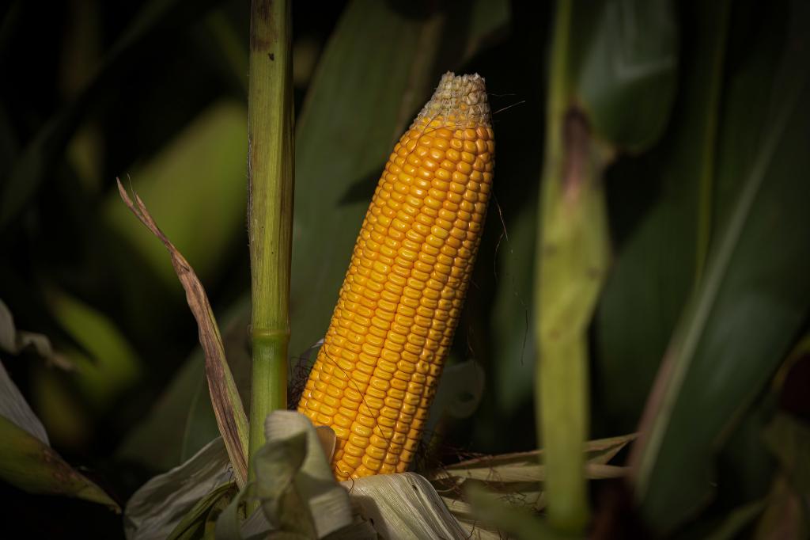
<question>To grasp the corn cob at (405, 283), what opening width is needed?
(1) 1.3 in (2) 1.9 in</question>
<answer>(2)</answer>
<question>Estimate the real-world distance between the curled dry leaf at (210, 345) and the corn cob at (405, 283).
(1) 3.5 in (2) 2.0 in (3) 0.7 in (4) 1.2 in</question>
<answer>(1)</answer>
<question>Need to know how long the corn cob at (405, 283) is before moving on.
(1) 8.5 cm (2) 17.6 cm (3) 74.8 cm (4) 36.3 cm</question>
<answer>(2)</answer>
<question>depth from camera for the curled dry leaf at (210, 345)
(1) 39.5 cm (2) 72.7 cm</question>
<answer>(1)</answer>
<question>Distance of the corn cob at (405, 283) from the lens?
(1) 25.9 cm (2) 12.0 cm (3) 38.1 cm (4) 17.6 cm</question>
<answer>(3)</answer>
